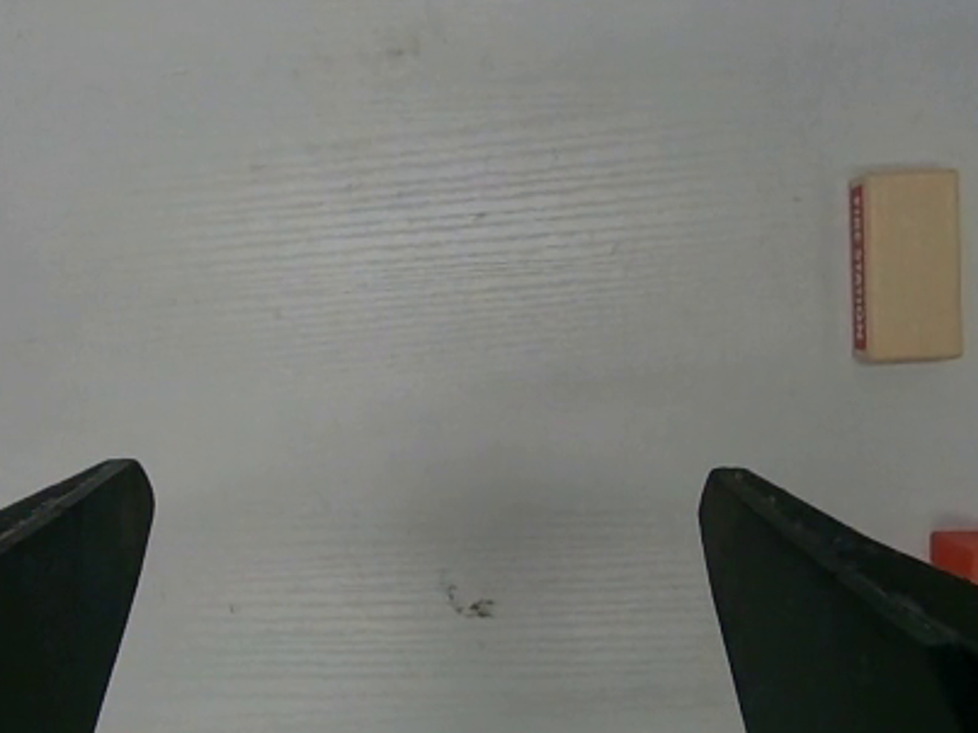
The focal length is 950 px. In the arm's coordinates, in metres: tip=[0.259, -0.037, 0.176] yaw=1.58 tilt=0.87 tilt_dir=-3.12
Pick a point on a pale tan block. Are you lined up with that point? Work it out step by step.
Pale tan block: pixel (908, 287)
Going straight down, the gripper lands at: (456, 424)
Offset right in the picture ≈ 0.140 m
Offset up in the picture ≈ 0.044 m
Picture right, in the arm's axes = (cos(yaw), sin(yaw)) = (cos(1.58), sin(1.58)) = (-0.009, 1.000)
Picture up, in the arm's axes = (-sin(yaw), cos(yaw)) = (-1.000, -0.009)
Move = offset right × picture right + offset up × picture up = 0.140 × (-0.009, 1.000) + 0.044 × (-1.000, -0.009) = (-0.045, 0.140) m
Target = tip + move = (0.259, -0.037) + (-0.045, 0.140) = (0.214, 0.103) m
Length of the move = √((-0.045)² + 0.140²) = 0.147 m
Lined up (within 0.02 m)? 0.147 ≥ 0.02, so no
